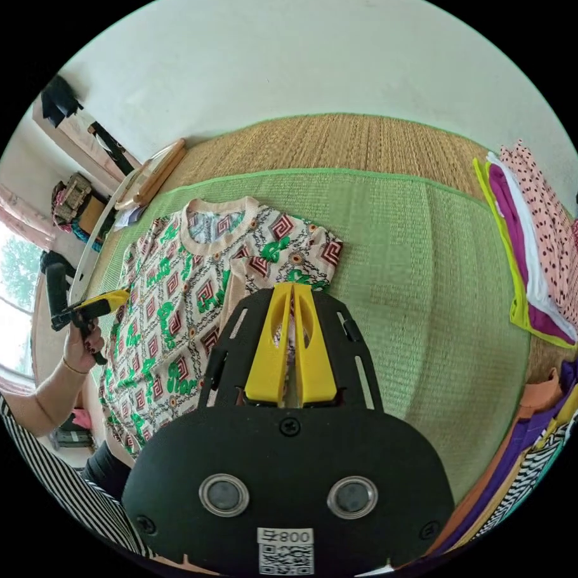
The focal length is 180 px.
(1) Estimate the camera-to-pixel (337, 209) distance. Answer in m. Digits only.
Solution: 0.269
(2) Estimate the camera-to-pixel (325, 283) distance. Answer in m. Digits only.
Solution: 0.235
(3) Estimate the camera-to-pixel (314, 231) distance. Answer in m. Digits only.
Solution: 0.264
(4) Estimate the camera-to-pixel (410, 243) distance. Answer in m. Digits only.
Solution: 0.217
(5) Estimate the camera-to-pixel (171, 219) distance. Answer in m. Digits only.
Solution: 0.423
